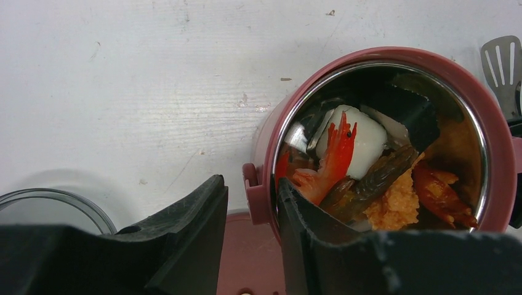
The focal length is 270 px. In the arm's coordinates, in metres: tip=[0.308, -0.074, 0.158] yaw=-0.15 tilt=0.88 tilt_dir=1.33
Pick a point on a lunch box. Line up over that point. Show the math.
Lunch box: at (479, 144)
Spot straight below the gripper: (250, 180)
Error right in the image ≈ 0.136 m
Error up in the image ≈ 0.022 m
Image right, in the arm's axes = (cos(yaw), sin(yaw)) = (cos(-0.15), sin(-0.15)) = (0.989, -0.149)
Image up, in the arm's axes = (-sin(yaw), cos(yaw)) = (0.149, 0.989)
Move = error right × image right + error up × image up = 0.136 × (0.989, -0.149) + 0.022 × (0.149, 0.989) = (0.138, 0.001) m
Target = tip + move = (0.308, -0.074) + (0.138, 0.001) = (0.446, -0.073) m
Distance to move = √(0.138² + 0.001²) = 0.138 m
Already lined up (within 0.02 m)? 0.138 ≥ 0.02, so no
